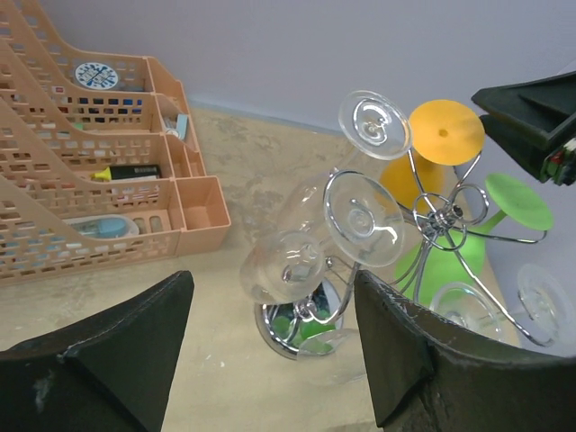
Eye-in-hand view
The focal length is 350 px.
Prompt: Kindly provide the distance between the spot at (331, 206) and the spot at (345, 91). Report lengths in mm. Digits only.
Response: 564

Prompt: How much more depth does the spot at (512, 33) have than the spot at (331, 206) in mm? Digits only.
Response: 417

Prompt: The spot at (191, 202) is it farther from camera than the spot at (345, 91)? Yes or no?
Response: No

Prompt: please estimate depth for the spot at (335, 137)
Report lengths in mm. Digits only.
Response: 801

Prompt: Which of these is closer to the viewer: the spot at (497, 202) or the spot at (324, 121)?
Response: spot at (497, 202)

